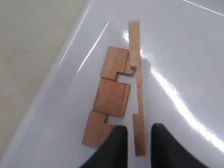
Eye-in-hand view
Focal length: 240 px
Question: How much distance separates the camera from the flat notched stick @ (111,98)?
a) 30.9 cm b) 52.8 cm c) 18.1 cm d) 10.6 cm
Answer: c)

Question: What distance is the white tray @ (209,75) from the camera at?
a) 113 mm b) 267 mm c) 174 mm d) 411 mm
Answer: c)

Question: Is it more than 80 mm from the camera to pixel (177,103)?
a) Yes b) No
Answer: a)

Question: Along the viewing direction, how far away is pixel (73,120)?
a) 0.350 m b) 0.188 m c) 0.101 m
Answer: b)

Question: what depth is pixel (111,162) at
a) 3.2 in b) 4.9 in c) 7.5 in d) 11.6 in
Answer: a)

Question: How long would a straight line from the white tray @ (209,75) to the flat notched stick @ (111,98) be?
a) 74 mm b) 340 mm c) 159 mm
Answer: a)

